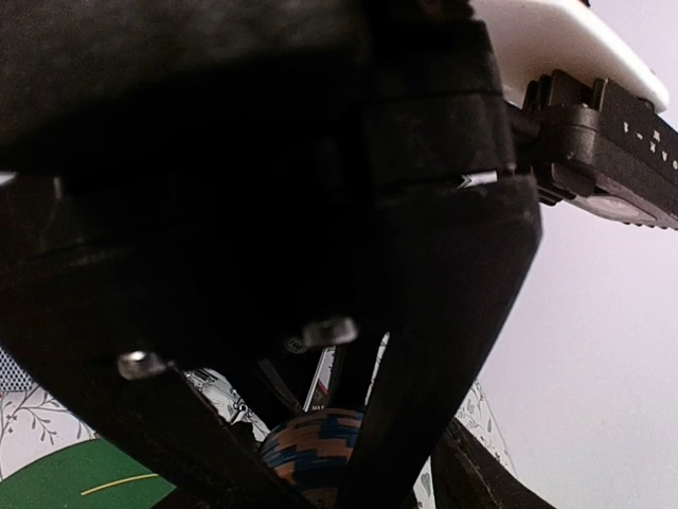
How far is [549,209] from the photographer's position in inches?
19.56

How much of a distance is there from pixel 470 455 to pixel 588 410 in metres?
0.519

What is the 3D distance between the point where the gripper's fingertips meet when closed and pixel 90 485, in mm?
243

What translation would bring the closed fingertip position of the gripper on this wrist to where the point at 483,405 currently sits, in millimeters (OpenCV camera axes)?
(234, 200, 435)

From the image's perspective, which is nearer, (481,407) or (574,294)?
(574,294)

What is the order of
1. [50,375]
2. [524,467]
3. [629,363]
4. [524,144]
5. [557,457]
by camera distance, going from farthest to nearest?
[524,467] → [557,457] → [629,363] → [524,144] → [50,375]

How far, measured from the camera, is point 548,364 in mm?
476

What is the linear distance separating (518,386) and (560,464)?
0.155m

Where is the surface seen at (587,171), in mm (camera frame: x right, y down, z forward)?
(47, -16, 57)

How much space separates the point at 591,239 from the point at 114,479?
2.047ft

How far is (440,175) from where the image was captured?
3.3 cm

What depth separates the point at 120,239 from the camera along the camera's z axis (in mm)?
31

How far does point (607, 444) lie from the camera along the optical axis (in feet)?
1.244

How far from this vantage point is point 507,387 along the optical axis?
521mm

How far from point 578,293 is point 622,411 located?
19.4 cm

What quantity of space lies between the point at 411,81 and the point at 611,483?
63.2cm

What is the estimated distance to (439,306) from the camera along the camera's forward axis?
3.6 cm

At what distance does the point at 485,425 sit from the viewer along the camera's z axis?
0.503m

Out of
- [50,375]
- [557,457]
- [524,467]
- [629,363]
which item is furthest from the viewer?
[524,467]

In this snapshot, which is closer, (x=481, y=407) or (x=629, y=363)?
(x=629, y=363)

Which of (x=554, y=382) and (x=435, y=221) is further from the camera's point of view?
(x=554, y=382)

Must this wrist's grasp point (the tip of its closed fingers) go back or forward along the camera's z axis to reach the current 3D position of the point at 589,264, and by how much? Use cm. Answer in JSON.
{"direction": "forward", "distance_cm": 35.0}

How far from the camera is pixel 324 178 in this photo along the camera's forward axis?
1.31 inches

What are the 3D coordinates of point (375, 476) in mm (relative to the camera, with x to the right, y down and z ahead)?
(6, 36, 51)

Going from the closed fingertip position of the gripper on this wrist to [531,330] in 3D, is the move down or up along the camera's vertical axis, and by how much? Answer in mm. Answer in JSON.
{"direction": "down", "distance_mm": 69}

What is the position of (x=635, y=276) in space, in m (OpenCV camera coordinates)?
(0.412, 0.033, 0.388)

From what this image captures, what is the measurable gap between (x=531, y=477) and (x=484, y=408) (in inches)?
6.00
